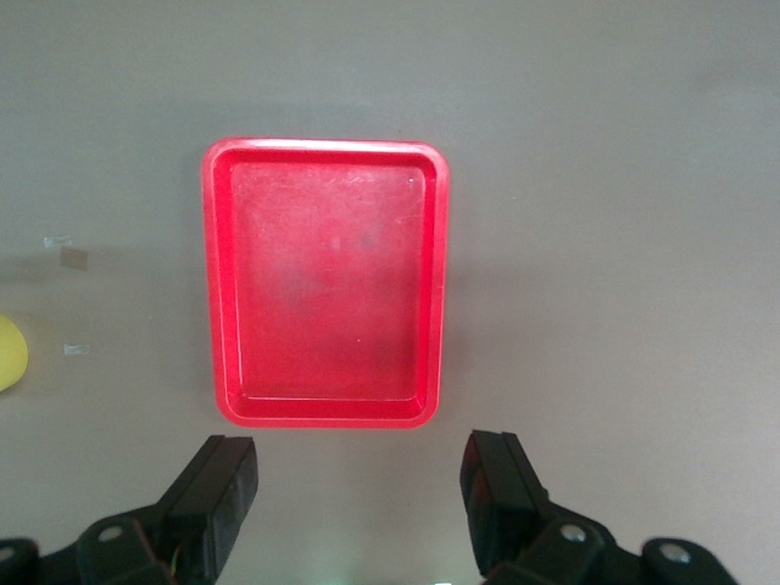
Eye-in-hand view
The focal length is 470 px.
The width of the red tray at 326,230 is 26.2cm.
